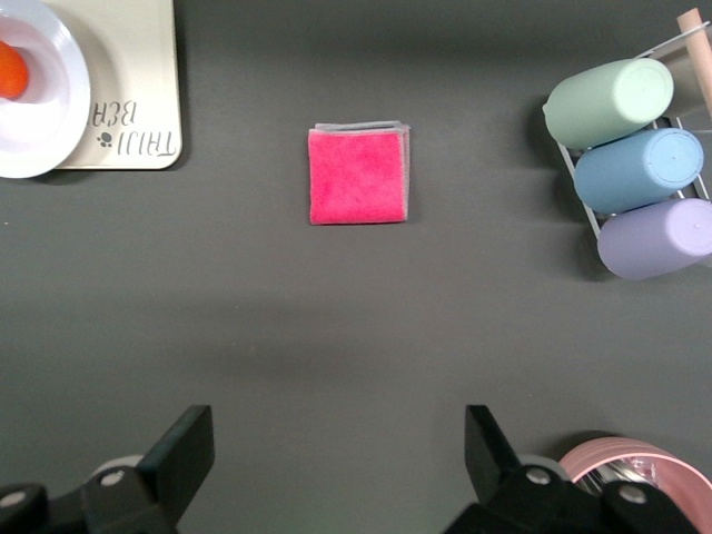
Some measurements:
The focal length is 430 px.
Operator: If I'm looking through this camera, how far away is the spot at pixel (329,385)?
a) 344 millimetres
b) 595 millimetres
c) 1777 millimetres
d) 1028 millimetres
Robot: b
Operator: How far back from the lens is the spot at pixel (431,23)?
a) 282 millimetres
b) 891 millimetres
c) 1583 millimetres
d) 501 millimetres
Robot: d
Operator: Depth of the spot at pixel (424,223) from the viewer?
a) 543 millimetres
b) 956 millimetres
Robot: a
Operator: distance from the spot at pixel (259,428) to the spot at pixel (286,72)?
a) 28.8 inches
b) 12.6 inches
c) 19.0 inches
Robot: c
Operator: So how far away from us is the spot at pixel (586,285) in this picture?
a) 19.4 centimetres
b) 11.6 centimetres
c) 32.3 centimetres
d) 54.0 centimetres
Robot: d
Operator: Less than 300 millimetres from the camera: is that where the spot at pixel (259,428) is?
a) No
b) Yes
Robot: a
